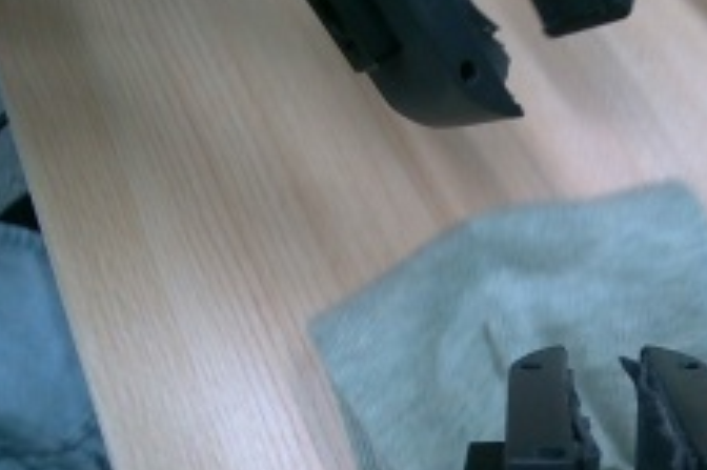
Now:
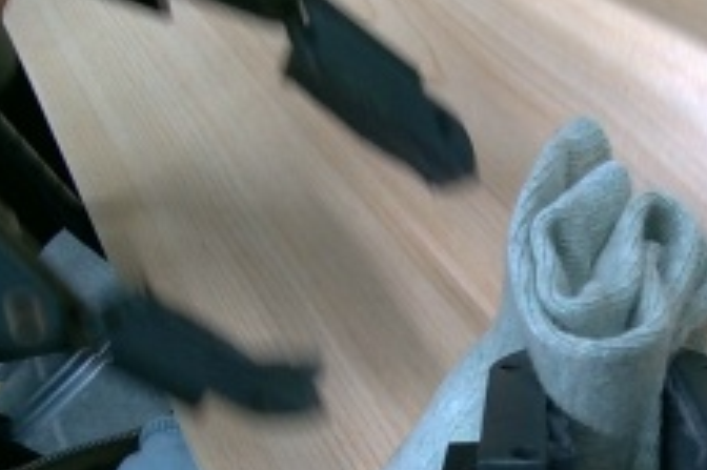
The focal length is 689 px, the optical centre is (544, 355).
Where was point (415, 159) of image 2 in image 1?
moved
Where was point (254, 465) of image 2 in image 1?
[145, 304]
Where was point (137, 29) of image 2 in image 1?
out of view
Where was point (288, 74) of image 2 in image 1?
out of view
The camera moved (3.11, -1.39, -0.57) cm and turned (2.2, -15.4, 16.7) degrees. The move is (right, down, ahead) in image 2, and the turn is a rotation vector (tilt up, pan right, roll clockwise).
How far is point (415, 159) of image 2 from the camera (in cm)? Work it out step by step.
Same point in image 1: it moved, so can't triangulate
Estimated depth ≈ 13.5 cm
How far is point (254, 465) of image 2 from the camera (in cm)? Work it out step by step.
Same point in image 1: (145, 304)
Lens distortion: small
Without the rotation = (145, 304) rotated by (-2.2, 15.4, -16.7) degrees = (367, 414)
Disparity in x = 367 - 254 = 113 px
Pixels from centre = 367 - 544 = -177 px
Depth = (focal length * move right - pixels from centre * move ahead) / disparity = (689 * 3.11 - (-177) * (-0.57)) / 113 = (2142.79 - 100.89) / 113 = 2041.9 / 113 = 18.1 cm
